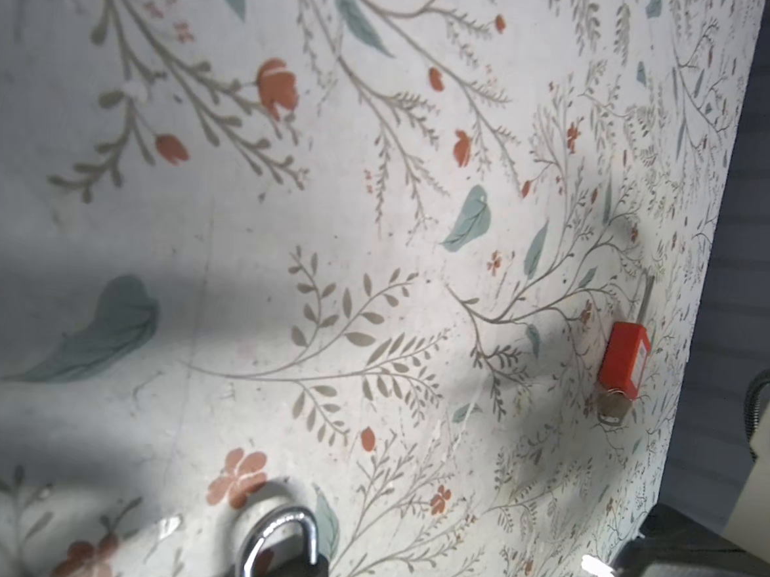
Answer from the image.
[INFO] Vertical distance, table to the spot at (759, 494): 10.6cm
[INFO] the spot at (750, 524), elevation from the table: 10.5cm
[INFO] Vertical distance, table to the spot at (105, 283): 0.0cm
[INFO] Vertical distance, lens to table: 10.4cm
